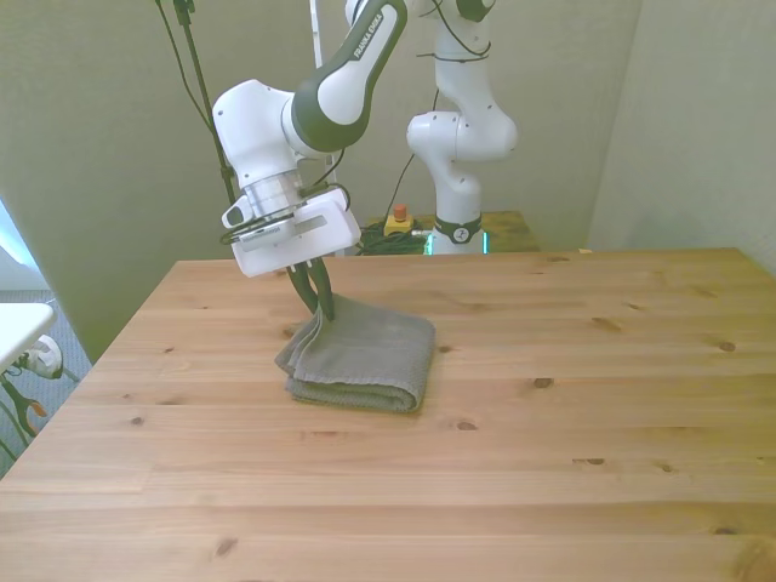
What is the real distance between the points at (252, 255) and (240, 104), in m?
0.212
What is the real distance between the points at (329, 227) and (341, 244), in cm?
2.9
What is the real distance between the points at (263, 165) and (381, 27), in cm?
24.4
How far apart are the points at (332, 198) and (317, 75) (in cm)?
15.3
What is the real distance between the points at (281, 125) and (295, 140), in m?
0.037
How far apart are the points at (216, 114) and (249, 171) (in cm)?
8.4
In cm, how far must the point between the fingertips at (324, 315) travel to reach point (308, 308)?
2.7
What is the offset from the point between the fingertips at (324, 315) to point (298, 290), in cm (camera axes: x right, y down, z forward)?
-3.7, -3.9, -1.5
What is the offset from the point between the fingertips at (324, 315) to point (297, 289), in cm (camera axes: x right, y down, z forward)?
-3.8, -4.1, -1.5
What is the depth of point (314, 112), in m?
0.588
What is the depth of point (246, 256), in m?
0.723
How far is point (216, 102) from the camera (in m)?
0.631
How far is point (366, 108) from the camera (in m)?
0.620
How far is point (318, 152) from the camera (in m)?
0.656
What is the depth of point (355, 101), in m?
0.605
